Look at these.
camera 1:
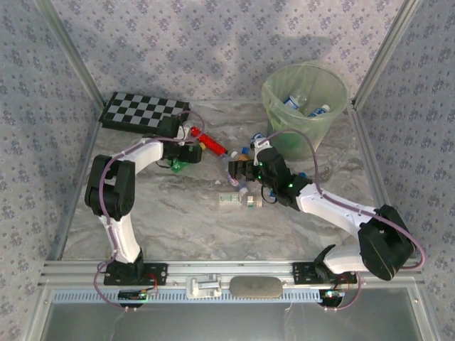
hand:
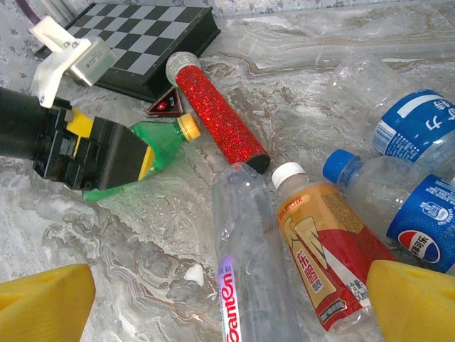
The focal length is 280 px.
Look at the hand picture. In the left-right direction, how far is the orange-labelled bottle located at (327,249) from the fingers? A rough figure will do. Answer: right: 64 millimetres
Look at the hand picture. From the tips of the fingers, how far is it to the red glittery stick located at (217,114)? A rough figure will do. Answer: around 243 millimetres
